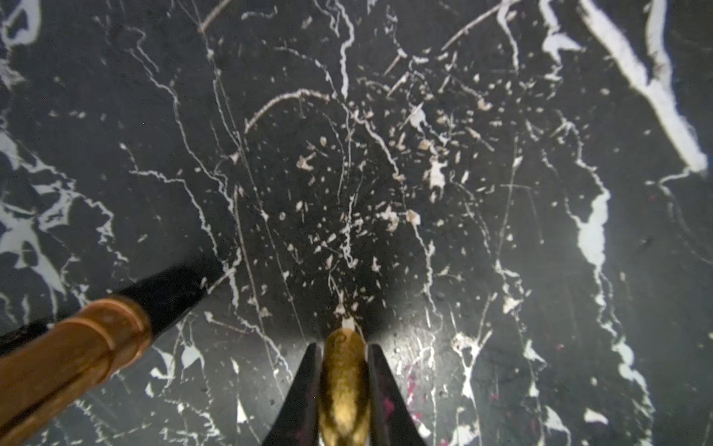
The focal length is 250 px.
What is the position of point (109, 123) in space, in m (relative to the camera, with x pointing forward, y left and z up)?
(0.093, 0.089, 0.033)

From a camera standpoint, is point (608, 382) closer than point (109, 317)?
No

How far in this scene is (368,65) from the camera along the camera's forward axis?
0.298 feet

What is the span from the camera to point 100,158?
0.311 feet

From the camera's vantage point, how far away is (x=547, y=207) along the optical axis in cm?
9.8

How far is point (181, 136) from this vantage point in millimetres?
94

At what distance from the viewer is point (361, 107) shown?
0.093 m

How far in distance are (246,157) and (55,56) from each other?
0.075 metres

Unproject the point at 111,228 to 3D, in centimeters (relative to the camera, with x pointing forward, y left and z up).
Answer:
(9.8, 9.4, -0.4)

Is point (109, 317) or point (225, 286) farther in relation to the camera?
point (225, 286)

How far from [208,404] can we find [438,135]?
0.143 meters

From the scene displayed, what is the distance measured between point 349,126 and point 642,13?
0.111 m

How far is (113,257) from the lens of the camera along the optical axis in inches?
3.94

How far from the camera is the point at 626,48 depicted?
0.297 feet

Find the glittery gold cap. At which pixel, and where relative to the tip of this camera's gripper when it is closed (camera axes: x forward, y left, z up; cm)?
(344,389), offset (-2.1, 0.1, 0.3)

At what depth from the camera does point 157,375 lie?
107 millimetres
